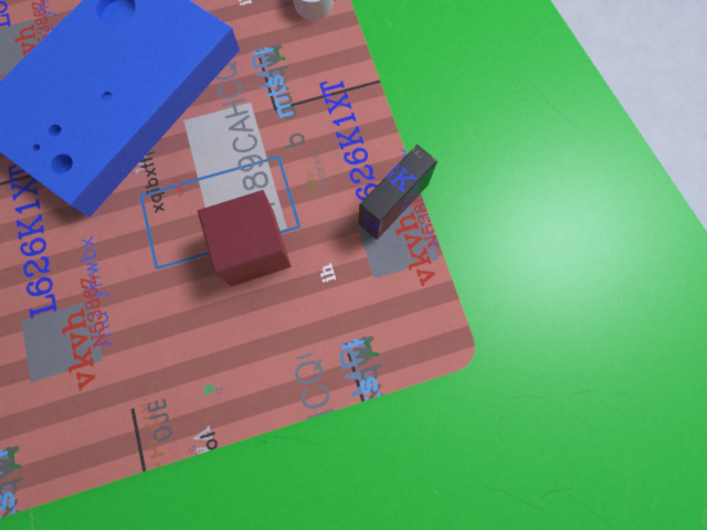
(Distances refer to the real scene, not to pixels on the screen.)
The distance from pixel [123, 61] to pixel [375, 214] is 19 cm.
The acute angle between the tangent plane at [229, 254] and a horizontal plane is 0 deg.
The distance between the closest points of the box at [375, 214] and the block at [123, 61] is 14 cm.
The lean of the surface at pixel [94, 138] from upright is 90 deg.
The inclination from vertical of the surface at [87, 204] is 0 deg.
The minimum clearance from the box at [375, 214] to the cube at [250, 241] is 5 cm.
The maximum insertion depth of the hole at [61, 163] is 1 cm.
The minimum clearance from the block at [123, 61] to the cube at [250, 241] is 7 cm.
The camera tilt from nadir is 13 deg.
